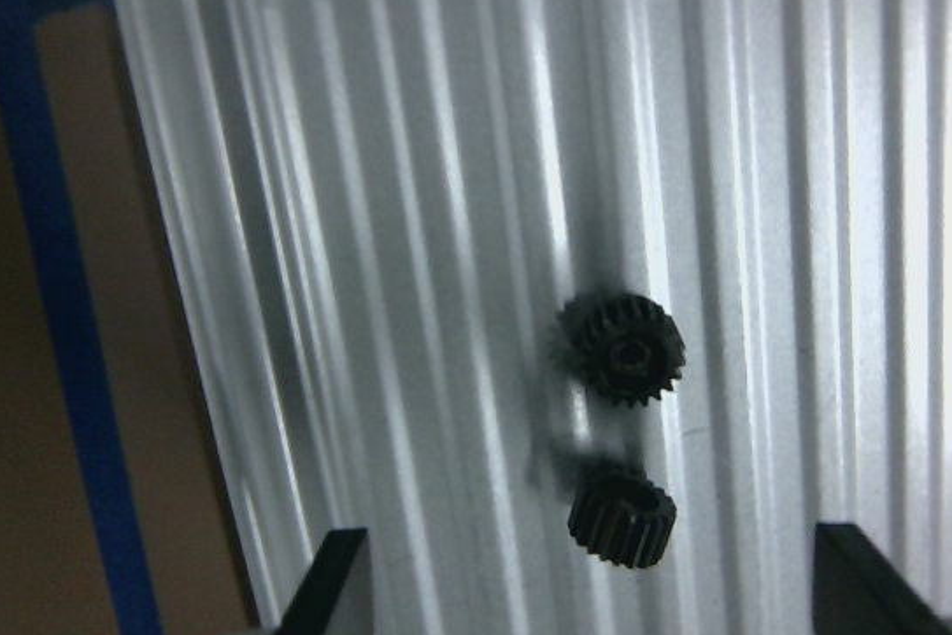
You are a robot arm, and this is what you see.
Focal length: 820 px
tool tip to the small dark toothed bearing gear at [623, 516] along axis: 0.5 in
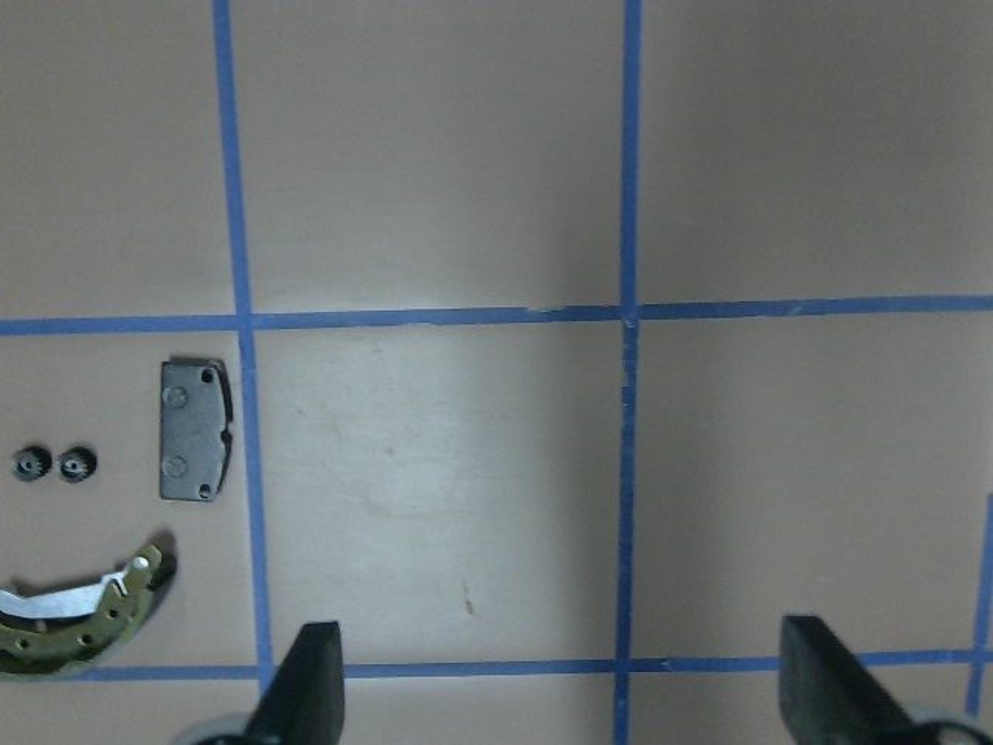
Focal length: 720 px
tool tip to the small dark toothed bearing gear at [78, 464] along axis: 11.5 in
